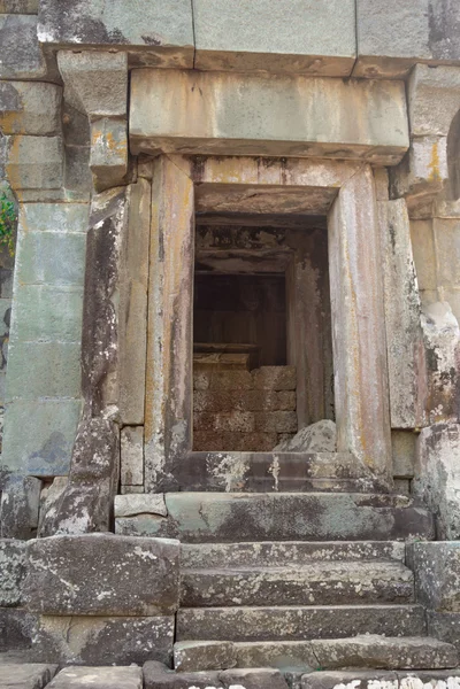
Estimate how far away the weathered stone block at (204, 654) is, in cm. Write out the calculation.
Endpoints: (173, 656), (235, 656)
Actual size ≈ 25.5 cm
Size in pixels = 235 − 173 = 62 px
Focal length ≈ 790 px
Distance from the camera = focal length × actual size ÷ size in pixels = 790 × 25.5 ÷ 62 = 324.9 cm
